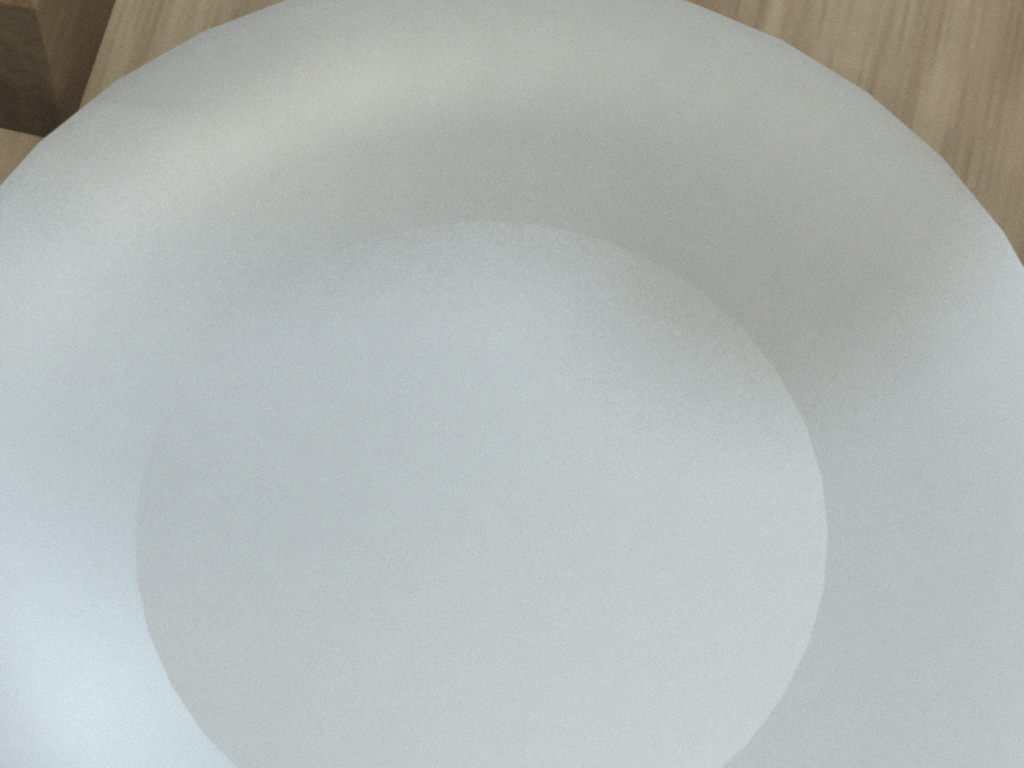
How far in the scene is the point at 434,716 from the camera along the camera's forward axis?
0.65 meters

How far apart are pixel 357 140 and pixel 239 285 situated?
3.6 centimetres

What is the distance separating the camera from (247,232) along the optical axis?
686 mm

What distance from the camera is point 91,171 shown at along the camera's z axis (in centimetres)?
68.3

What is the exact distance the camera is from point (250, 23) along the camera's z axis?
69.4cm

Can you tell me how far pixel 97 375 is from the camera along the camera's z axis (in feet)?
2.21

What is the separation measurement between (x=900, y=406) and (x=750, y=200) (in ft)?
0.16

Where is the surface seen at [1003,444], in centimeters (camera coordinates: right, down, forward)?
(8.9, 1.1, 65.9)

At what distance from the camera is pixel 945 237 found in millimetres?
675

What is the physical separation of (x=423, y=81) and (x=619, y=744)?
5.32 inches

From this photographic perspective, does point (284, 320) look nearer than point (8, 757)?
No

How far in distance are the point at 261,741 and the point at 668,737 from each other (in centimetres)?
7.2

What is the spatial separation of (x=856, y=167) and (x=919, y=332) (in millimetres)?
35

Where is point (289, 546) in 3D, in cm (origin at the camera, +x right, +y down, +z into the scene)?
(-4.0, 2.9, 66.2)

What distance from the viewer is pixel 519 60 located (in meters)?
0.69

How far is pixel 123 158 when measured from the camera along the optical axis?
0.68 metres

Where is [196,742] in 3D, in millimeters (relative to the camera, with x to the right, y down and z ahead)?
(-56, 63, 646)

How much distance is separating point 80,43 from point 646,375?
126 mm

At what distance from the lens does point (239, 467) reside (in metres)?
0.67

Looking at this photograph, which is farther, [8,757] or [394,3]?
[394,3]
